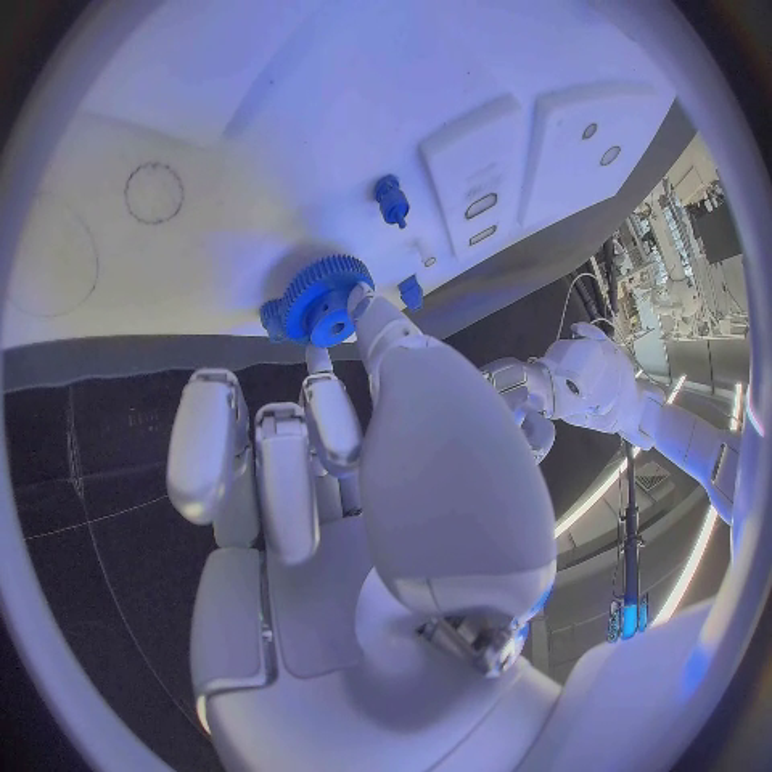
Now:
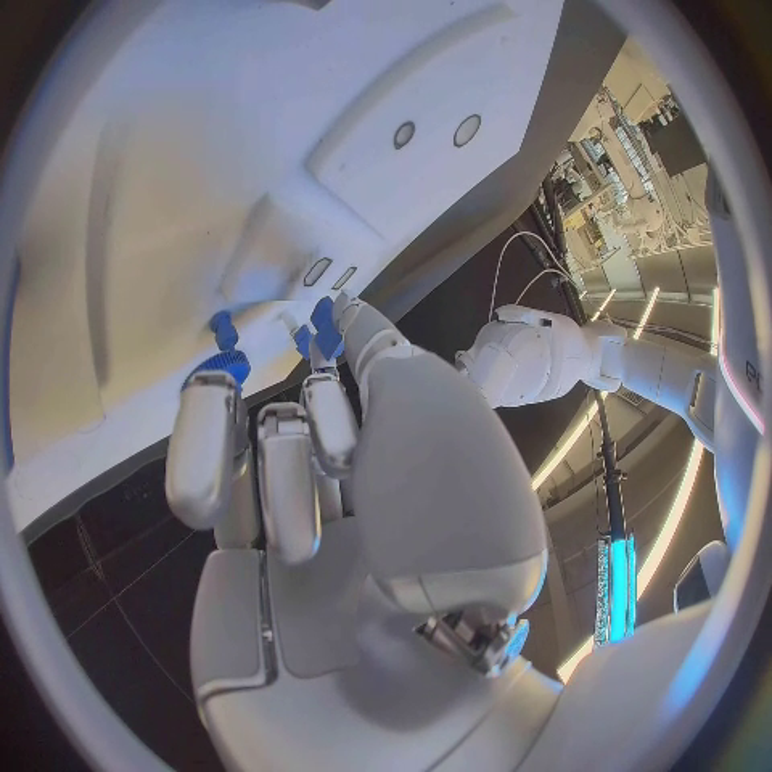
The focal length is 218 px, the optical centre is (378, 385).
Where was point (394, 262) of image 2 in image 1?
[500, 255]
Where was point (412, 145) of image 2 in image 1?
[585, 141]
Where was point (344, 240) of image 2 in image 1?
[509, 191]
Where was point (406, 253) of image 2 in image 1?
[512, 249]
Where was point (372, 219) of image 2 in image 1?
[533, 186]
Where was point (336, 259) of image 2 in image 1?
[493, 207]
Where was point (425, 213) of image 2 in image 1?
[550, 211]
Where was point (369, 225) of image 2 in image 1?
[526, 192]
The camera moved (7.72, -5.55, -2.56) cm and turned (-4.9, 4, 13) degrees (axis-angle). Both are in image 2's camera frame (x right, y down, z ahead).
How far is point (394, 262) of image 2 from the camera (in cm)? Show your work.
Match in image 1: (500, 255)
Lens distortion: too large to triangulate
Depth ≈ 24.0 cm
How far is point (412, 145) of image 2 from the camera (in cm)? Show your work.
Match in image 1: (585, 141)
Lens distortion: too large to triangulate
Depth ≈ 8.5 cm
